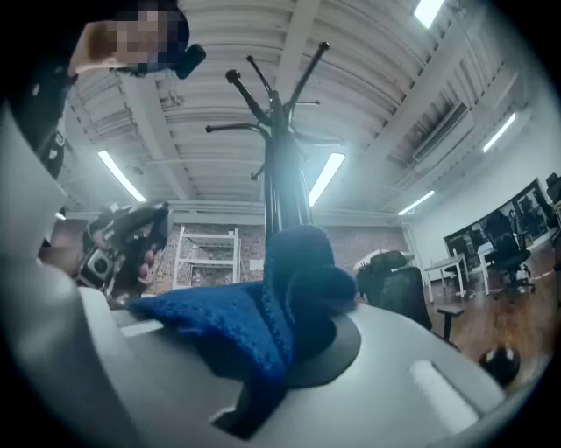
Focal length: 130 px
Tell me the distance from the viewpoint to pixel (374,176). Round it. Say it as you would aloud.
two hundred fifty-nine centimetres
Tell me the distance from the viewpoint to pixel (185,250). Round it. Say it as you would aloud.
two hundred thirty-four centimetres
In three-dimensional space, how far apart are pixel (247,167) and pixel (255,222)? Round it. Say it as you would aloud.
one hundred twenty-six centimetres
